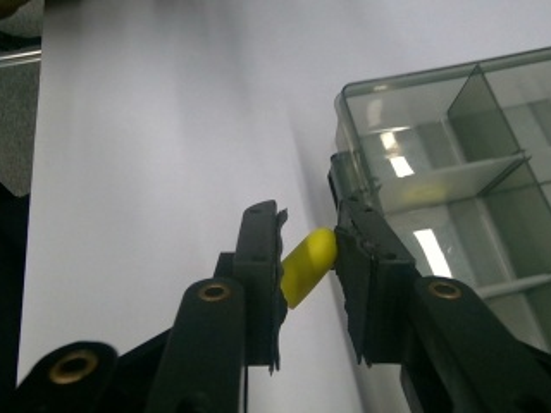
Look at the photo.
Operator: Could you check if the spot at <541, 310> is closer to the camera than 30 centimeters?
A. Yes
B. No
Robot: A
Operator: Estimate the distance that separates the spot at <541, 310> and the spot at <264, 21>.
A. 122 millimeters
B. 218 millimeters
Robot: B
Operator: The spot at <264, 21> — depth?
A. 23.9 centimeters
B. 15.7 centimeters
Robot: A
